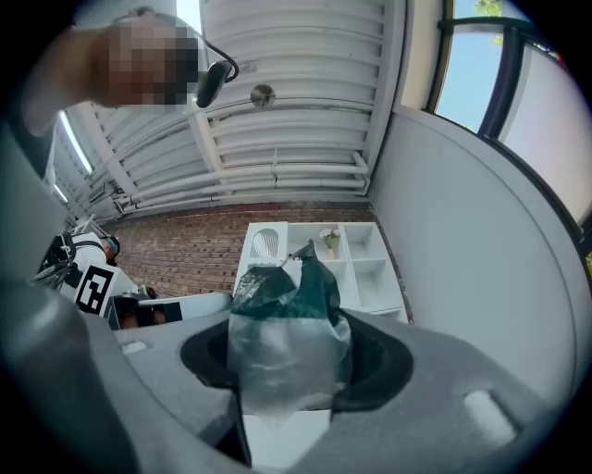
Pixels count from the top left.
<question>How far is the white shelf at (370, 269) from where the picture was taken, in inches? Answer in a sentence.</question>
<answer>I'd say 39.3 inches.</answer>
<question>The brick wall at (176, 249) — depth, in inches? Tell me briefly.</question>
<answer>Estimated at 52.9 inches.</answer>
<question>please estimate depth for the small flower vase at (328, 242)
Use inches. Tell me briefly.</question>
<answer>About 40.7 inches.</answer>
